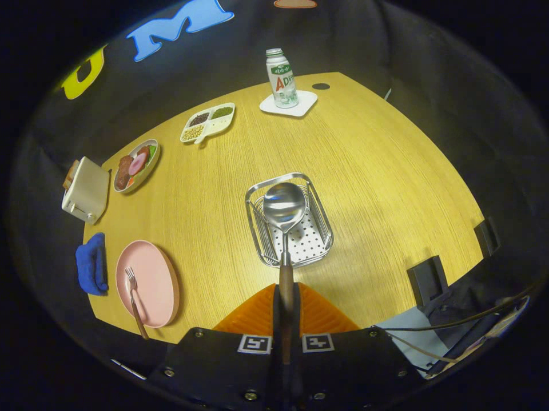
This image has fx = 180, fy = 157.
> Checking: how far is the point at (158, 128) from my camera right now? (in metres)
Roughly 0.507 metres
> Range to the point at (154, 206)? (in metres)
Roughly 0.345 metres
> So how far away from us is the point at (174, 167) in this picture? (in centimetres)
Roughly 37.1 centimetres
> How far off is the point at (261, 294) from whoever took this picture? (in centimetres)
Roughly 12.1 centimetres
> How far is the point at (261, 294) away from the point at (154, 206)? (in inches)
Roughly 13.7 inches
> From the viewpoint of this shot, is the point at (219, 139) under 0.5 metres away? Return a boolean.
True
